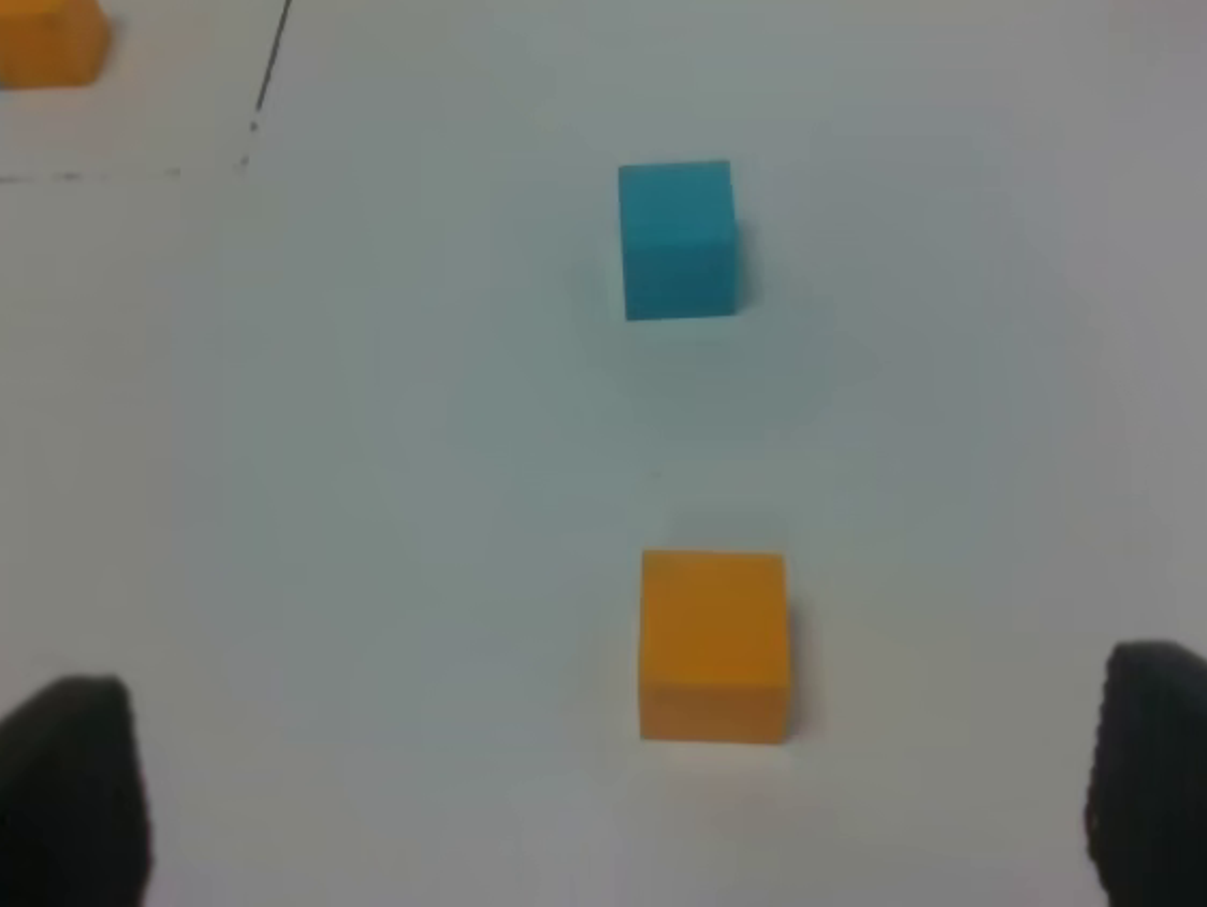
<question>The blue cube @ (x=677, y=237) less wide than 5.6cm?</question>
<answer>Yes.</answer>
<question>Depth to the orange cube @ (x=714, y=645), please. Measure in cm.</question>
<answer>34.7cm.</answer>
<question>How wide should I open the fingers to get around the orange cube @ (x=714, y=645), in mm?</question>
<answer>40mm.</answer>
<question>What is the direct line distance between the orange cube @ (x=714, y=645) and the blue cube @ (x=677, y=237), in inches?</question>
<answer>6.1in.</answer>
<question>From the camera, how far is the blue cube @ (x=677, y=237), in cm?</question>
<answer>44.5cm.</answer>
